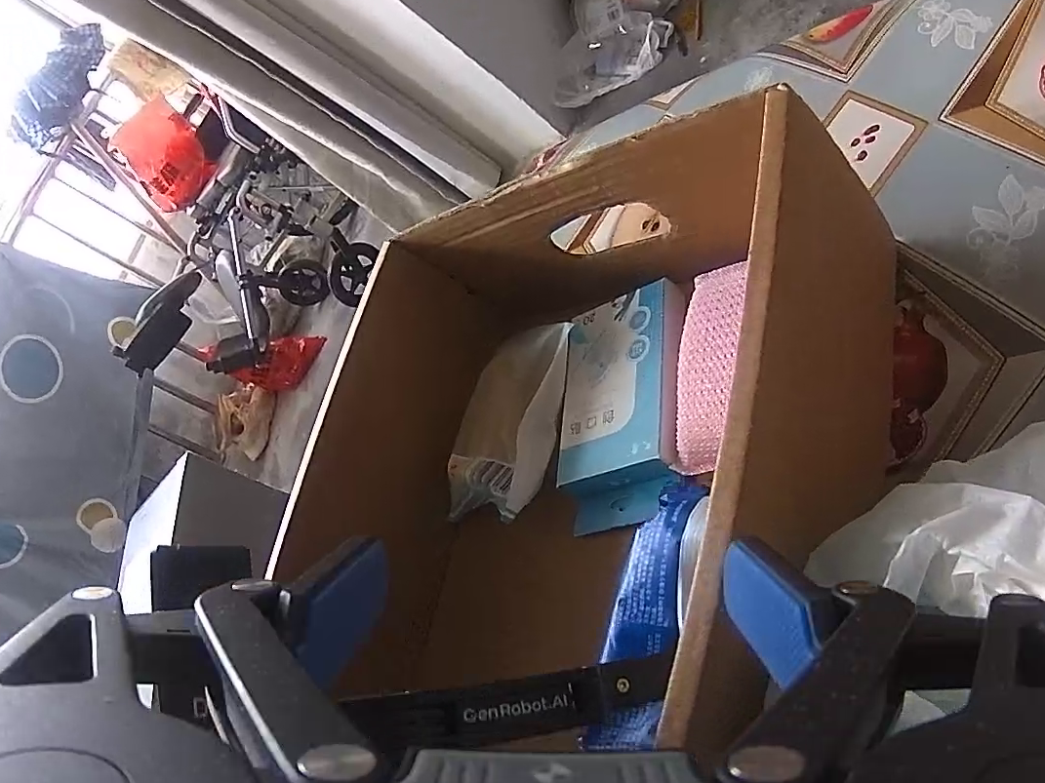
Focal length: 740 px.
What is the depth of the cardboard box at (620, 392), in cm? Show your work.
True size ≈ 13.4 cm
Edges: (610, 526), (628, 293)
Apparent size = √((628 − 610)² + (526 − 293)²) = 234 px
Depth = focal length × true size / apparent size = 740 × 13.4 / 234 = 42.4 cm
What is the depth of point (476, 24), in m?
1.454
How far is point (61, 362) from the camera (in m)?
1.974
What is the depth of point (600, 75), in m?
1.563
